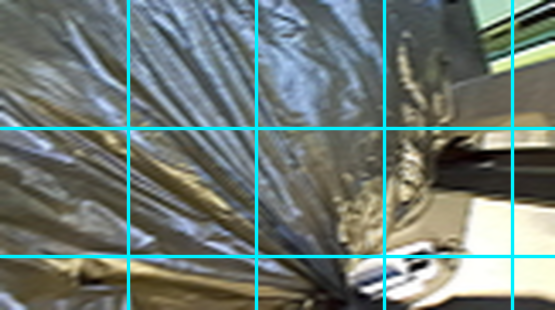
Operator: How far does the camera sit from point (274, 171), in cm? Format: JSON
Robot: {"answer_cm": 13.7}
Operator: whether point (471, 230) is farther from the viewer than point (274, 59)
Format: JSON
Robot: {"answer": true}
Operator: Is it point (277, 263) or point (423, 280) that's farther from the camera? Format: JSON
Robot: {"answer": "point (423, 280)"}
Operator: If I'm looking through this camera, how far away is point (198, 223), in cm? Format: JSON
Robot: {"answer_cm": 12.7}
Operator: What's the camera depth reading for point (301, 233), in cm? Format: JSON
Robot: {"answer_cm": 14.1}
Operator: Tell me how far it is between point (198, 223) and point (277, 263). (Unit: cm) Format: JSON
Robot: {"answer_cm": 3.7}
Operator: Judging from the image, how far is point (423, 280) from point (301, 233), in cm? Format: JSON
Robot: {"answer_cm": 43.4}
